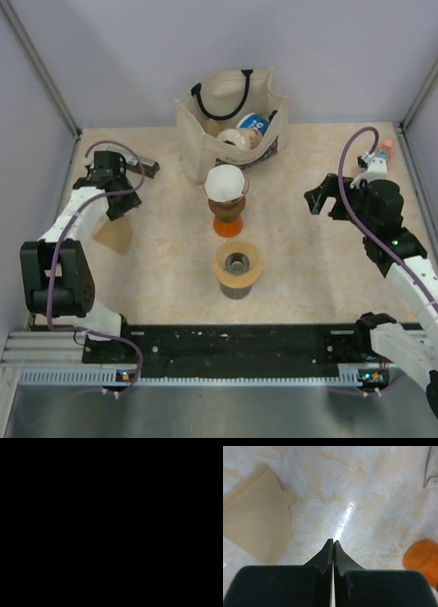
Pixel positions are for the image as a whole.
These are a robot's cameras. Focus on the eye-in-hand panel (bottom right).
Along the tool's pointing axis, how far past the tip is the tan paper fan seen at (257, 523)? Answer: ~4.5 centimeters
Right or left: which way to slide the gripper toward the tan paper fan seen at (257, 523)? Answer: left
